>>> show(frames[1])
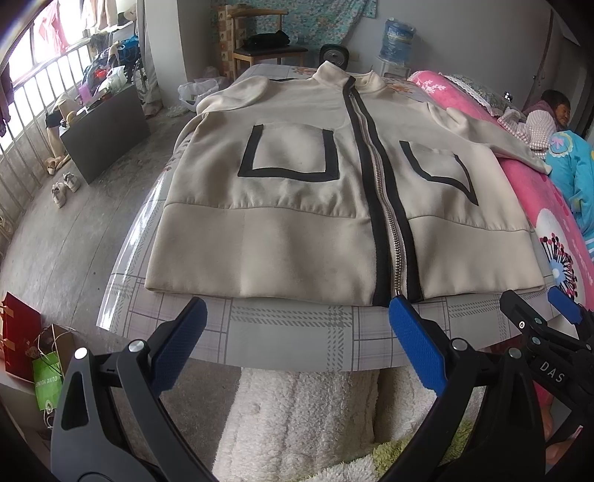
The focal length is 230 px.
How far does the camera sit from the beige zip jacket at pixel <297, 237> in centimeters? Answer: ~20.2 centimetres
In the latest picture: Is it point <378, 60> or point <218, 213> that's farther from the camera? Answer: Point <378, 60>
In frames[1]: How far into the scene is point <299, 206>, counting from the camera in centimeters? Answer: ~21.8 centimetres
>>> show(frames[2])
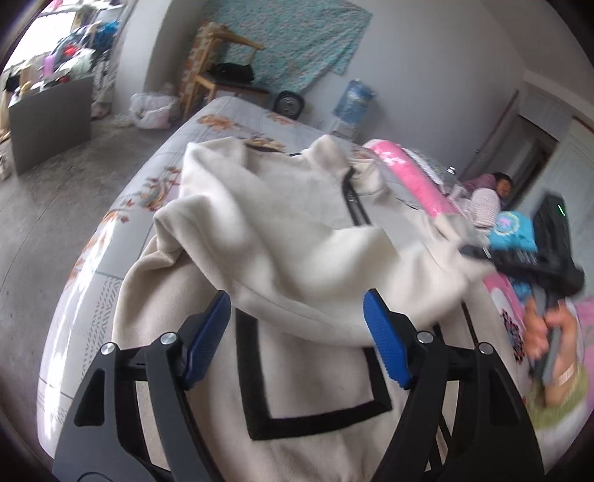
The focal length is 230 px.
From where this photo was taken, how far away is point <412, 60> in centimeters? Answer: ~144.5 centimetres
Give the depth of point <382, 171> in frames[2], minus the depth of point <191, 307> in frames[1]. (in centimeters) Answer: 51.9 centimetres
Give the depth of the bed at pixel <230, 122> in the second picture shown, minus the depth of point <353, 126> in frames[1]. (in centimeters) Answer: 7.8 centimetres
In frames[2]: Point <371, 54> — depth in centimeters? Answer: ~145.7 centimetres
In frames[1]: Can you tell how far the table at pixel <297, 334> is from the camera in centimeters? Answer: ~16.5 centimetres
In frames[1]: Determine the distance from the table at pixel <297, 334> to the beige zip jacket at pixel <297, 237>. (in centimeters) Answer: ~8.4 centimetres
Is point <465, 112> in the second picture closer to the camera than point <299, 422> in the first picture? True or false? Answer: False
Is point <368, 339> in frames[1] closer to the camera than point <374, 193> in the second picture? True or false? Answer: True
